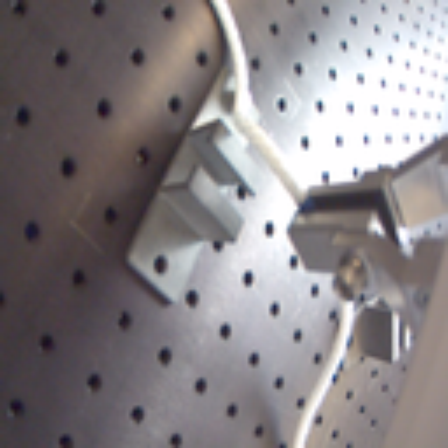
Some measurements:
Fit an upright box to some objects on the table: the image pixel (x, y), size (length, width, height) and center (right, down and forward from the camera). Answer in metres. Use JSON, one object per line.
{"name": "gray metal bracket", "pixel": [190, 208], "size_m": [0.053, 0.029, 0.029], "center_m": [-0.013, -0.002, 0.155]}

